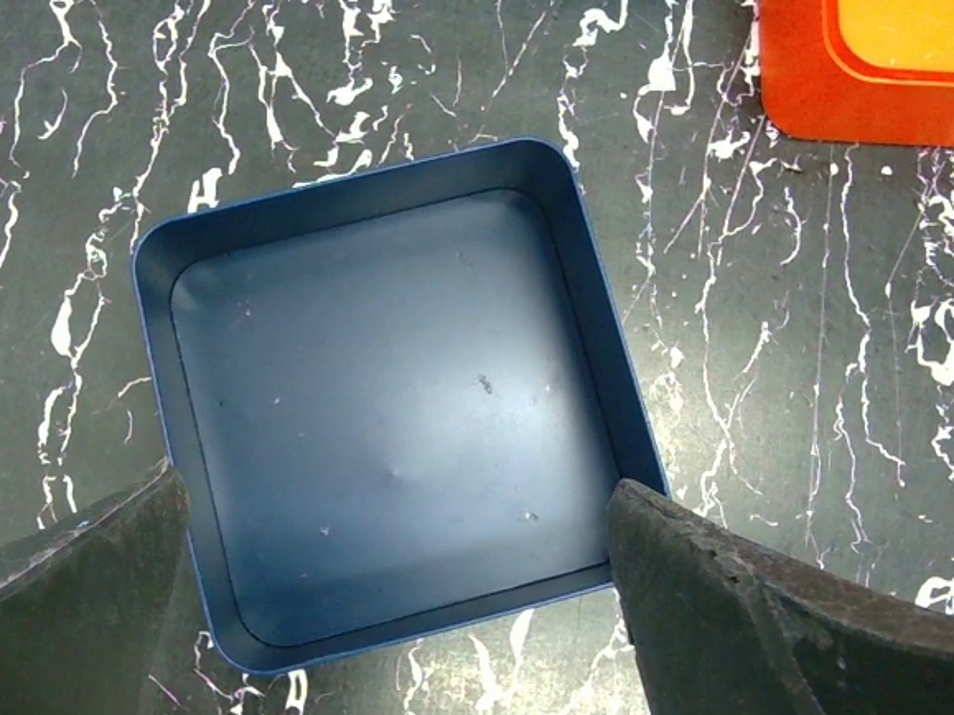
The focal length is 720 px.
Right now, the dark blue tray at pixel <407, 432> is 0.181 m from the gripper tips.
